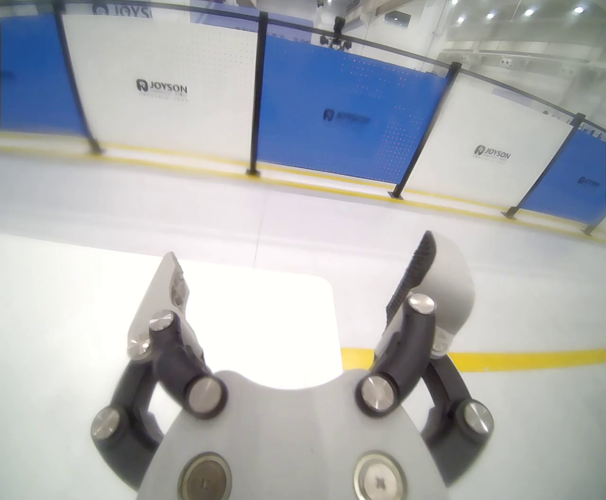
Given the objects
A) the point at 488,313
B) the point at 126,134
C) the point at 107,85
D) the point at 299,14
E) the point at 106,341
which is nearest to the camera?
the point at 106,341

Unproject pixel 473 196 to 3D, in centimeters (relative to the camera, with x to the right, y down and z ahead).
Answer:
(190.2, -49.0, 237.2)

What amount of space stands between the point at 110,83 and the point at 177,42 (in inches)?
26.11

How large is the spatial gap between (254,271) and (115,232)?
1.35 m

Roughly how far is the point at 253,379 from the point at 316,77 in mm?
1998

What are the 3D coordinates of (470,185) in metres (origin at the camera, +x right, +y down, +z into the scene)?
(1.807, -0.582, 2.291)

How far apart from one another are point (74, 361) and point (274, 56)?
6.579 feet

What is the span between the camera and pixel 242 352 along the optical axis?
0.35 m

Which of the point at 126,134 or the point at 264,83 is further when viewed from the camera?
the point at 126,134

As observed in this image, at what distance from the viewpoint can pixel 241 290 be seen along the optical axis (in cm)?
43.9

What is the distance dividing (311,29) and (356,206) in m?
1.33

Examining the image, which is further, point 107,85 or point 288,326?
point 107,85

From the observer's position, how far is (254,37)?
1.53 meters

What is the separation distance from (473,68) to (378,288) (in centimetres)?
193.1

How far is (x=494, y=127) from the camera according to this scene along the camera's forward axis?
74.84 inches

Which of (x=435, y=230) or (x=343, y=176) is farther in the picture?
(x=343, y=176)

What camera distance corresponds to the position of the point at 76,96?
173.4cm

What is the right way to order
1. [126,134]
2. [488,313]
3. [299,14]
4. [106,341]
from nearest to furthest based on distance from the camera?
[106,341] → [488,313] → [299,14] → [126,134]

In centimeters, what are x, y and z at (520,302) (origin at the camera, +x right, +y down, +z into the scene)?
(150.6, 40.9, 143.7)

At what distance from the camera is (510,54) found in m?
1.58

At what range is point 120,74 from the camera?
64.97 inches

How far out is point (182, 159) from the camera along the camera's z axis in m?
2.07

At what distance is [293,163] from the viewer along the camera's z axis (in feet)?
6.93
